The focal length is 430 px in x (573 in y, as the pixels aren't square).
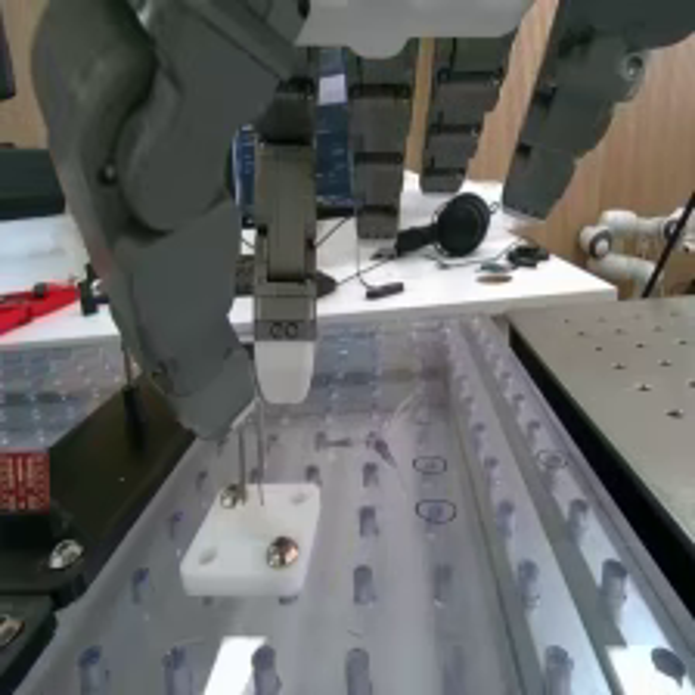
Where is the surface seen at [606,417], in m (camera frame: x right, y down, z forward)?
(0.120, 0.025, 0.198)

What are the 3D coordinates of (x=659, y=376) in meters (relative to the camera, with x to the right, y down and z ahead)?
(0.165, 0.012, 0.226)

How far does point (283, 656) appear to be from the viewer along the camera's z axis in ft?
0.369

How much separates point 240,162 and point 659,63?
2.440 meters

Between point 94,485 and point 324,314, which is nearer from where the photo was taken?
point 94,485

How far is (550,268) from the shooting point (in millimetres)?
743

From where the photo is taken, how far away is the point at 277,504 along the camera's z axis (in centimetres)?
15.4

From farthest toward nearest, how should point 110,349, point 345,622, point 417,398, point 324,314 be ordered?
point 324,314 → point 110,349 → point 417,398 → point 345,622

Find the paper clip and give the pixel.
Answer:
(262, 457)

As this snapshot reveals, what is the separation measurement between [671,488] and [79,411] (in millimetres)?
309

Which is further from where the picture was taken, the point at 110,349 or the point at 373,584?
the point at 110,349

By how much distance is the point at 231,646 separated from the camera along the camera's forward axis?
11.6 cm

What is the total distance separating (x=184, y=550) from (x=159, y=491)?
39 mm

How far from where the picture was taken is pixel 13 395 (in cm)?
29.9

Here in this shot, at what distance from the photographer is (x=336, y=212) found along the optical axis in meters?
0.948

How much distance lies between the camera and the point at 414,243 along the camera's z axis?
94.5 centimetres

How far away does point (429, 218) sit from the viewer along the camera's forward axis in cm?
101.9

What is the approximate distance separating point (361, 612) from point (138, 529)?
0.093 m

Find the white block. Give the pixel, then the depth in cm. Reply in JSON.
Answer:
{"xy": [234, 563], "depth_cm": 13.2}
